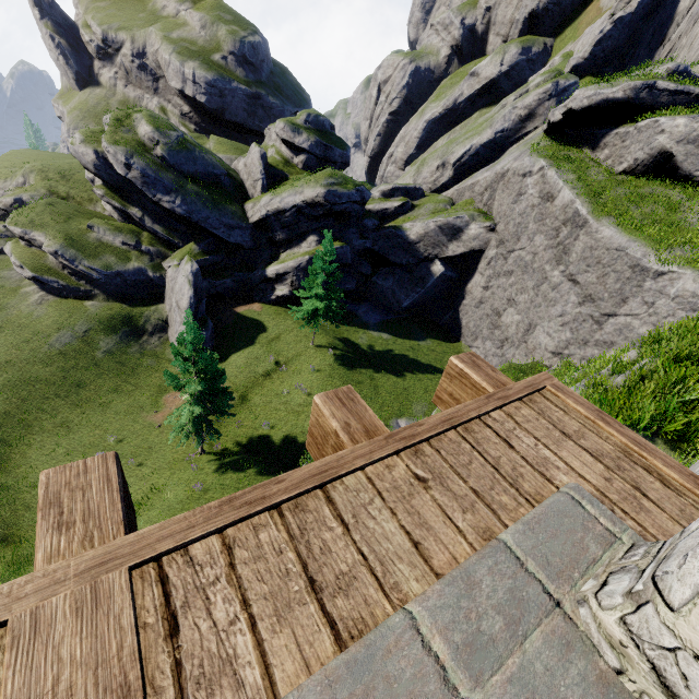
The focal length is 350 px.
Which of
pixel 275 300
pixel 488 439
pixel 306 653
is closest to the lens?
pixel 306 653

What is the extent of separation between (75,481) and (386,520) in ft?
4.46

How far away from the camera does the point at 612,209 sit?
77.2ft

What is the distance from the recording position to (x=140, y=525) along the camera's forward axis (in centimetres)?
1805

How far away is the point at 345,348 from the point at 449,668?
31.7 m

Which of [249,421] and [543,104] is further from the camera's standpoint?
[543,104]

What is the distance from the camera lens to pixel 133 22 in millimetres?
50938

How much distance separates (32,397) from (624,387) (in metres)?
36.5

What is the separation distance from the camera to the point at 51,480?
1.50 m

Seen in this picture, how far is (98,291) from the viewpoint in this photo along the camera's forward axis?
111 ft

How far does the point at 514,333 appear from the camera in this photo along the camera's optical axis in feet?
99.1

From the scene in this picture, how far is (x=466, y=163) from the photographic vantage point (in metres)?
40.9

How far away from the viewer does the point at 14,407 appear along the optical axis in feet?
84.8

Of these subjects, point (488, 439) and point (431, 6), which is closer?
point (488, 439)

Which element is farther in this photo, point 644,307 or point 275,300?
point 275,300

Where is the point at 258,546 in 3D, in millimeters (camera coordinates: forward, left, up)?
(1364, 356, -770)

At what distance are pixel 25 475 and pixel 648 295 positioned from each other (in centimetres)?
3956

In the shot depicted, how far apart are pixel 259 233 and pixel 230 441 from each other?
21.8m

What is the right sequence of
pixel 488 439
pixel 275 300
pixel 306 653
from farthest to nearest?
1. pixel 275 300
2. pixel 488 439
3. pixel 306 653

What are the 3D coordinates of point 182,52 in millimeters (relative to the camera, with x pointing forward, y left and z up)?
(47469, 22622, 40274)

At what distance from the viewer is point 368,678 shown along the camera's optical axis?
1.05 m

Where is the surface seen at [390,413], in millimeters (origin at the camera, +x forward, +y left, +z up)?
(27047, -3170, -4945)

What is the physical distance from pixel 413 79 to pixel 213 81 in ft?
107
